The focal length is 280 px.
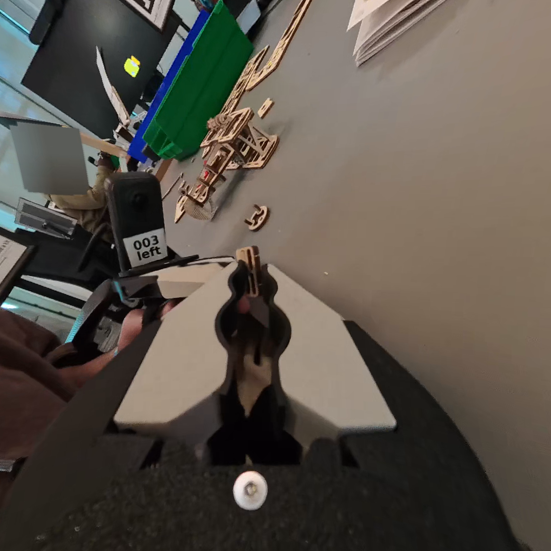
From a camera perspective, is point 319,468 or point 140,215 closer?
point 319,468

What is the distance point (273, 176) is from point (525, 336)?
0.800 feet

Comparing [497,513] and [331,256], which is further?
[331,256]

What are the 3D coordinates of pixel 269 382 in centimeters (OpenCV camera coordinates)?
(-0.4, 6.5, 16.7)

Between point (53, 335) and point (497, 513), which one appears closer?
point (497, 513)

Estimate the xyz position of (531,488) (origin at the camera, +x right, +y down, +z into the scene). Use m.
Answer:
(0.069, 0.058, 0.078)

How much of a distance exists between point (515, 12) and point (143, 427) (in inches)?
9.79

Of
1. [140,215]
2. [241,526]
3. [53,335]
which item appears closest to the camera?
[241,526]

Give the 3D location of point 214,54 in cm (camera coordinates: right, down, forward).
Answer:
(-13.1, -45.9, 62.0)

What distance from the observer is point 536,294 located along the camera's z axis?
99mm

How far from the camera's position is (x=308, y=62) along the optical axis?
364 mm

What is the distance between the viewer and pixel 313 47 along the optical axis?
37.6 cm

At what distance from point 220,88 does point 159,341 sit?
0.713 m

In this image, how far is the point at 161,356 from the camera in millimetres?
78

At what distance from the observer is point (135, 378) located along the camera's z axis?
0.071m

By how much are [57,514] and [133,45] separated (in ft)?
14.760

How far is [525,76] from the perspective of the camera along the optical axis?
0.466 feet

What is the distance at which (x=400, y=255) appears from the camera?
144mm

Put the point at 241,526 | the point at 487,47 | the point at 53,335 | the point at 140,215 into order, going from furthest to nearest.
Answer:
1. the point at 53,335
2. the point at 140,215
3. the point at 487,47
4. the point at 241,526

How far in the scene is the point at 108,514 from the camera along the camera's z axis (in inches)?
1.65

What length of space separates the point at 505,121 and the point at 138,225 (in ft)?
0.835

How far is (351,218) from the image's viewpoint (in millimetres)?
180

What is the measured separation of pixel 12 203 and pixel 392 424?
5.911m
